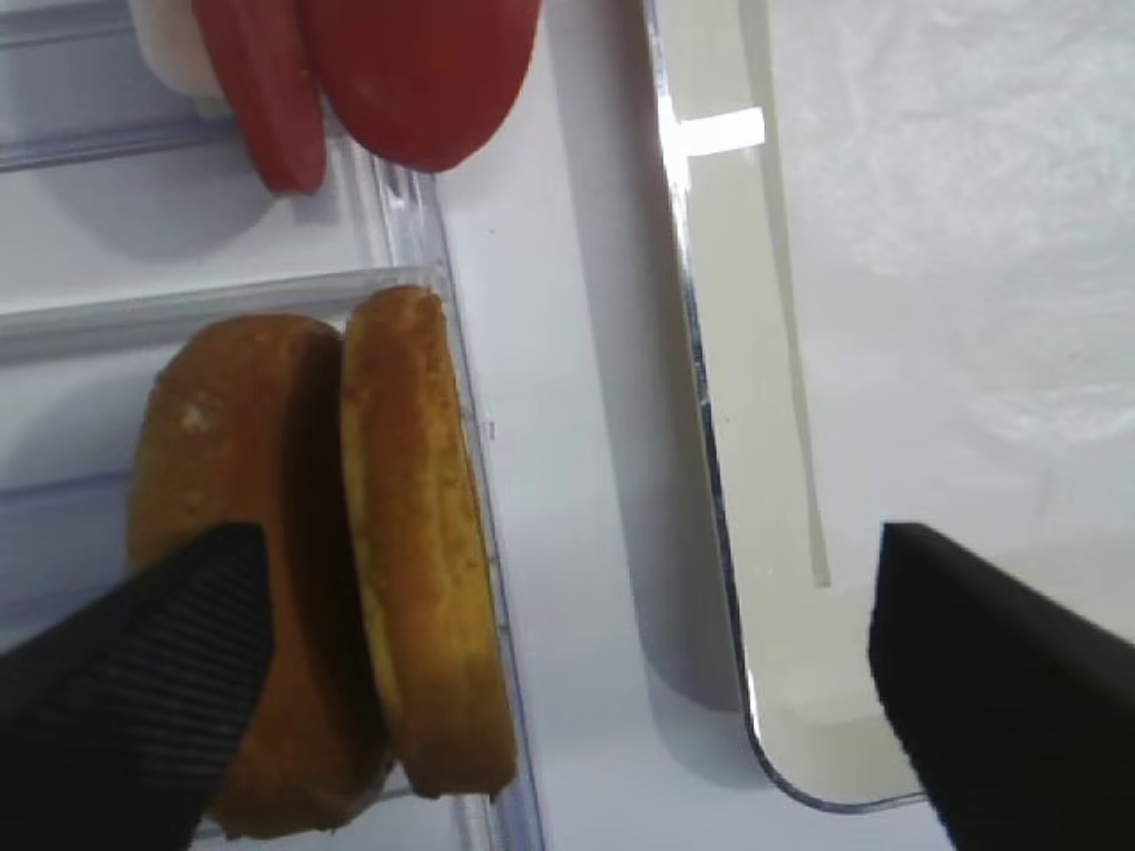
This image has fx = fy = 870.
The length of the bun at (417, 568) is about 8.0 cm.
From the viewpoint of this photo, the bun at (417, 568) is 11.9 cm away.
To fit around the bun at (417, 568), the fingers should spread 1.9 cm.
